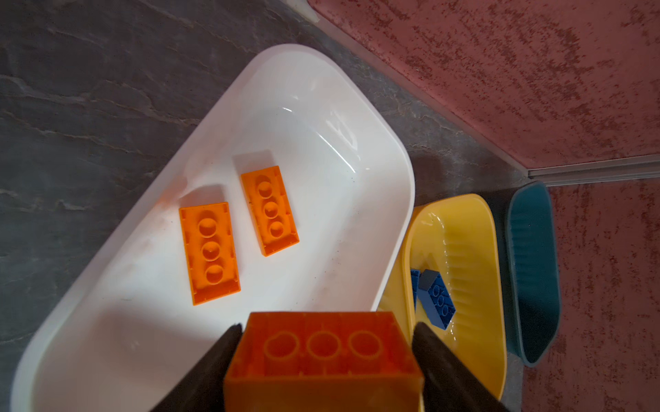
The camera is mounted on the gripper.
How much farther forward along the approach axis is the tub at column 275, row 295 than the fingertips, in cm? about 8.8 cm
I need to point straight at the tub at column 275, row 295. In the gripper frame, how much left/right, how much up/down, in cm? left 4.4 cm, then down 7.1 cm
